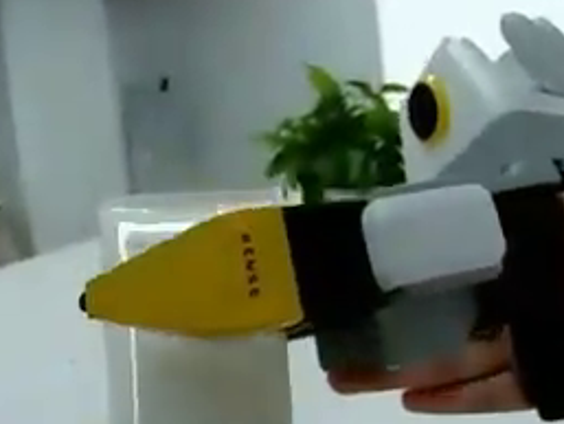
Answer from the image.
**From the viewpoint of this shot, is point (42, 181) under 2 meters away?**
no

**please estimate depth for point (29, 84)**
~2375 millimeters

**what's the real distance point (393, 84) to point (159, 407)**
~1063 millimeters

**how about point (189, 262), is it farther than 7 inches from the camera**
no

